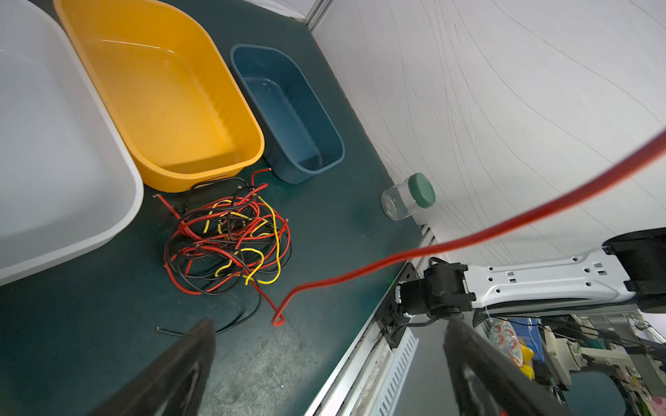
Relative to the white tray at 70,179, is the jar farther from or closer to the camera?

farther

Is the jar wider than 40 mm across?

Yes.

I need the jar at the yellow tub at 158,71. Do I move it left or right in the picture?

left

Is the yellow tub at 158,71 positioned nearer to the camera than the jar, or farther away from it? Answer with closer or farther.

closer

To get the white tray at 70,179 over to the blue tub at 304,150, would it have to move closer to the camera or farther from the camera?

farther

Which side of the image would the yellow tub at 158,71 move toward on its way to the blue tub at 304,150, the left or the right?

right

What horizontal direction, left or right, takes the blue tub at 304,150 to the white tray at 70,179 in this picture?

left

